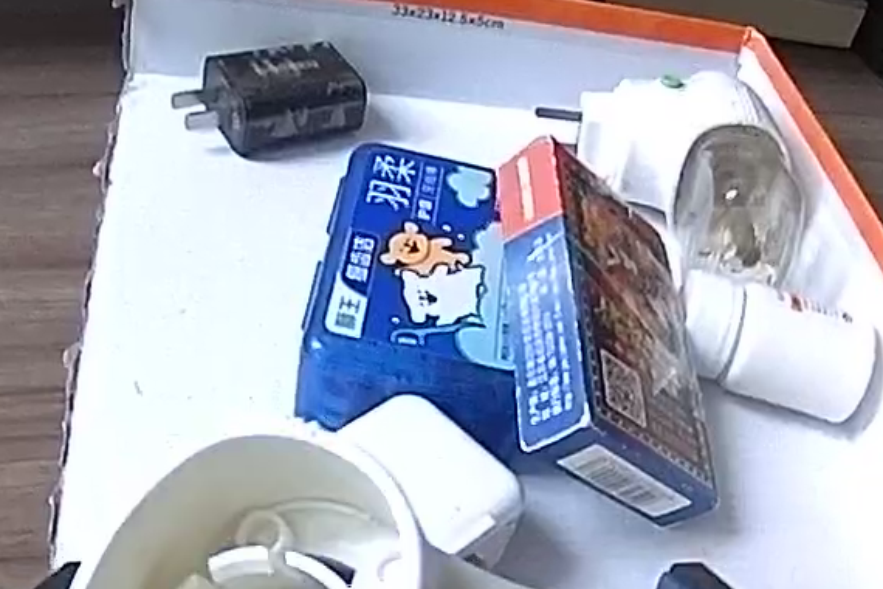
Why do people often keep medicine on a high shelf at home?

To keep it away from children

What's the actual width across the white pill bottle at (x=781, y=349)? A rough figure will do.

0.03 metres.

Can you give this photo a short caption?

Small household items in a shallow box

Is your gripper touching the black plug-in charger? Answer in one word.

No

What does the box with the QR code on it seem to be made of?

It seems to be made of thin printed cardboard.

